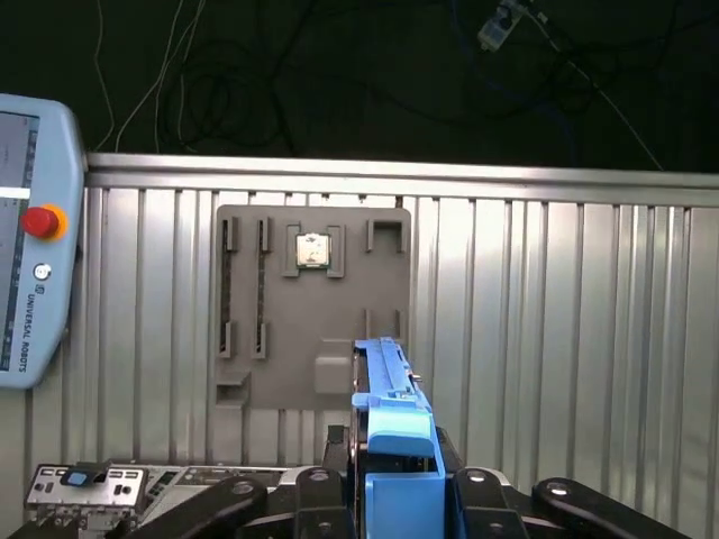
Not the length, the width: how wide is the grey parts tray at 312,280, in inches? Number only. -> 7.9
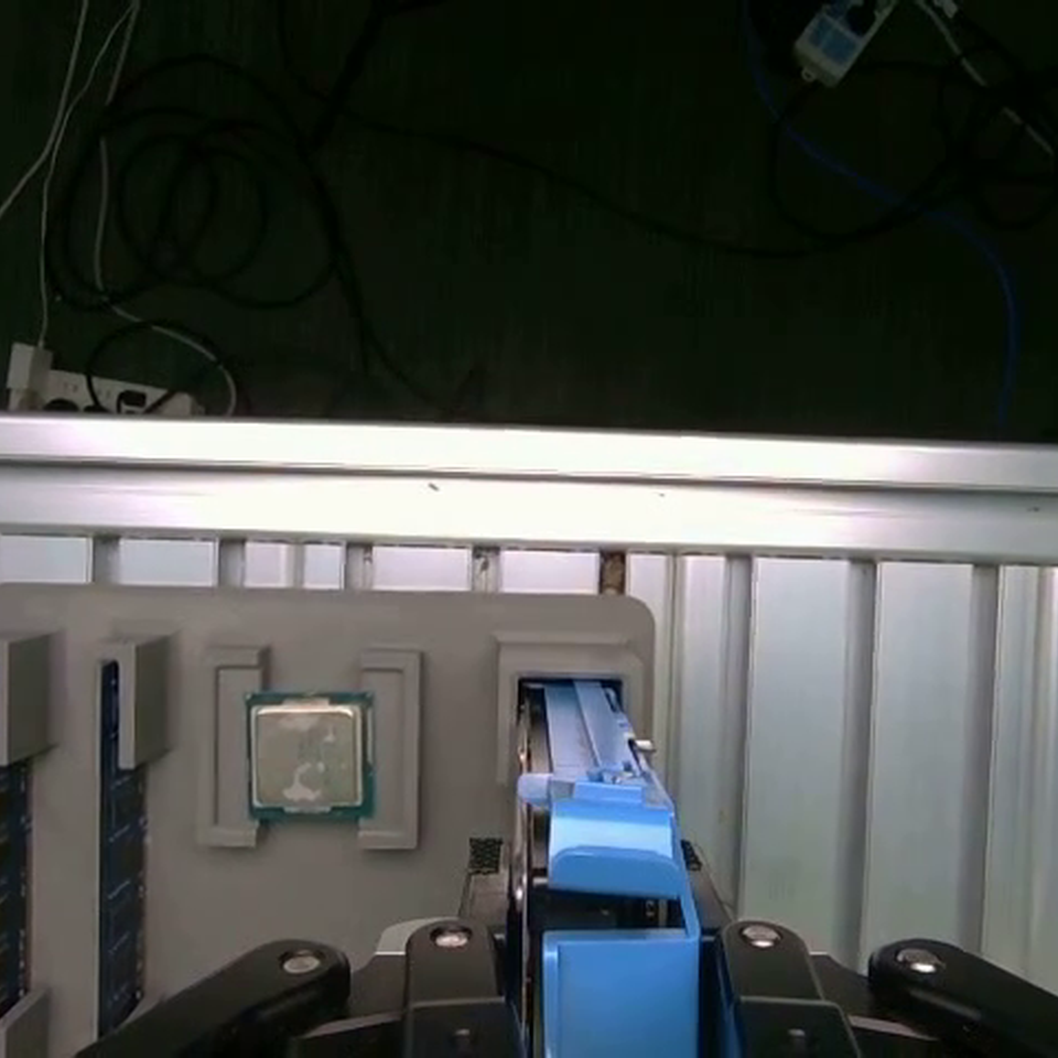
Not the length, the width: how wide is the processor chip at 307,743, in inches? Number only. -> 1.3
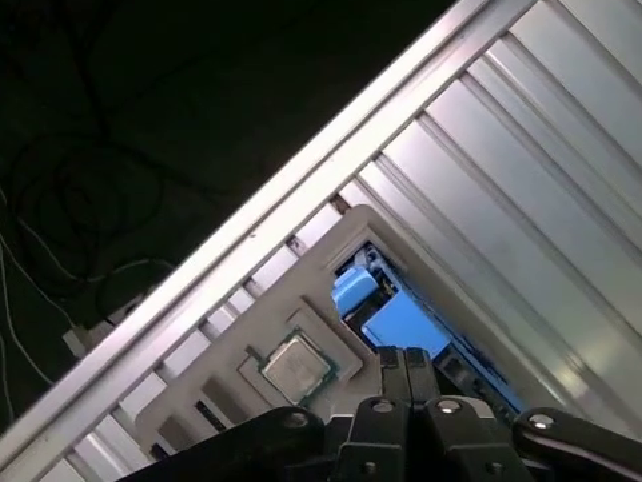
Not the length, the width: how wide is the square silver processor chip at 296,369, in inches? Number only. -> 1.4
